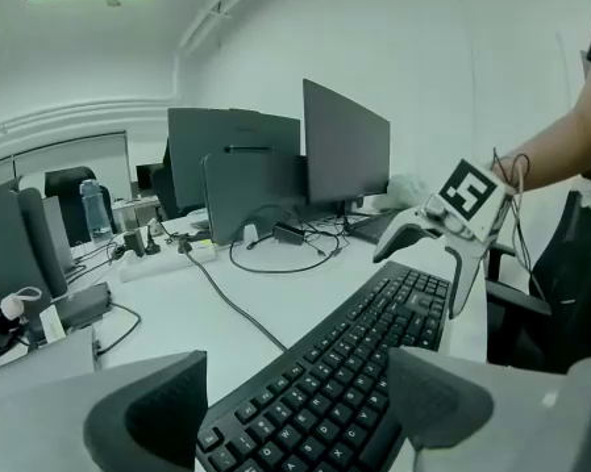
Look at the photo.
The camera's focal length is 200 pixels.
Looking at this photo, what's the depth of the point at (317, 295)? Reply in plain English.

It's 13.2 inches away.

Let me know the depth of the point at (312, 324). Reply in plain English.

I'd say 10.5 inches.

I'd like the distance from the camera to the point at (312, 299). Reply in plain English.

The point at (312, 299) sits about 12.8 inches away.

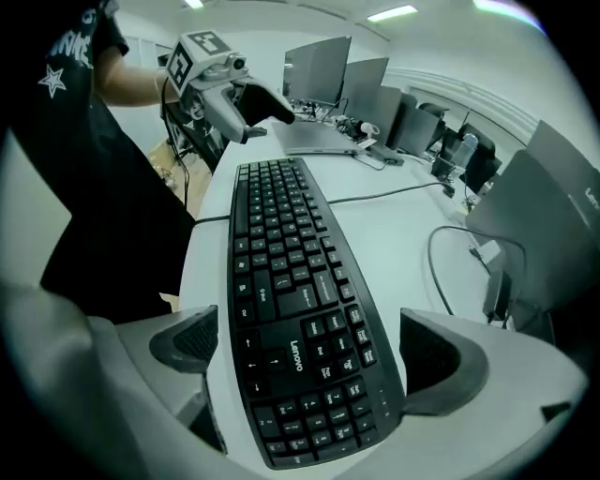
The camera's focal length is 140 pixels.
Looking at this photo, what's the depth of the point at (413, 232)? Reply in plain English.

It's 8.8 inches away.

Let me know the depth of the point at (408, 176). Reply in plain English.

I'd say 14.4 inches.

I'd like the distance from the camera to the point at (332, 246). Reply in plain English.

The point at (332, 246) sits about 6.4 inches away.

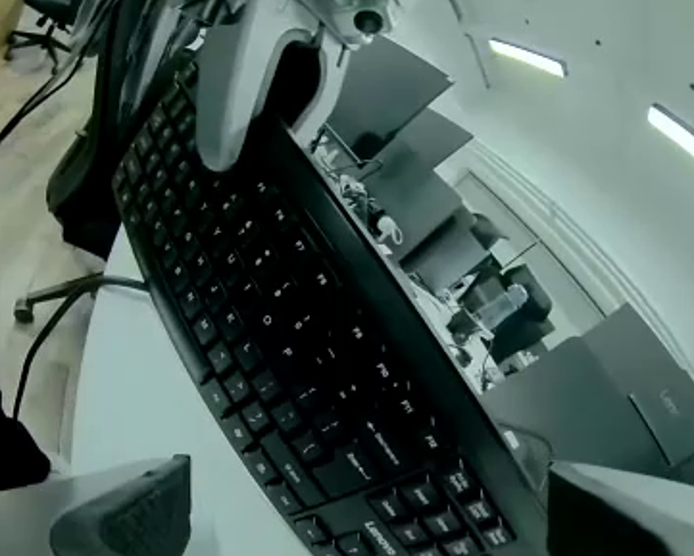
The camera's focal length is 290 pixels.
Looking at this photo, what's the depth of the point at (504, 210)? Reply in plain English.

It's 152.7 inches away.

Let me know the depth of the point at (548, 231). Reply in plain English.

I'd say 126.2 inches.

I'd like the distance from the camera to the point at (512, 172). Reply in plain English.

The point at (512, 172) sits about 139.0 inches away.

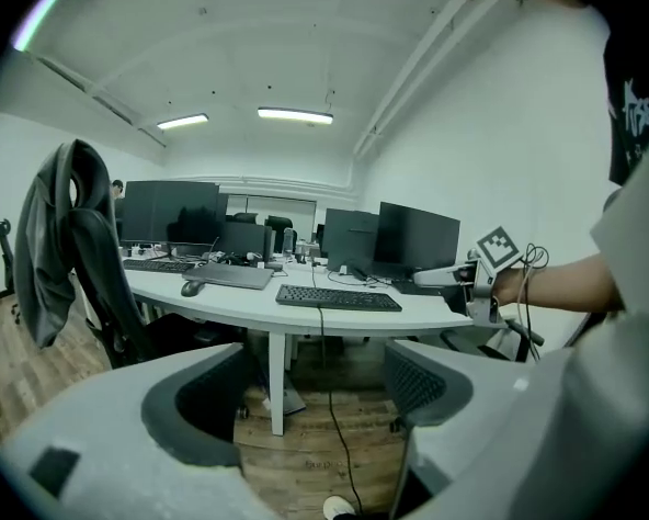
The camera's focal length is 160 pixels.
Looking at this photo, what's the depth of the point at (400, 361)? Reply in plain English.

It's 2.9 inches away.

Let me know the depth of the point at (389, 147). Reply in plain English.

I'd say 101.8 inches.

I'd like the distance from the camera to the point at (328, 300). Reply in plain English.

The point at (328, 300) sits about 21.3 inches away.

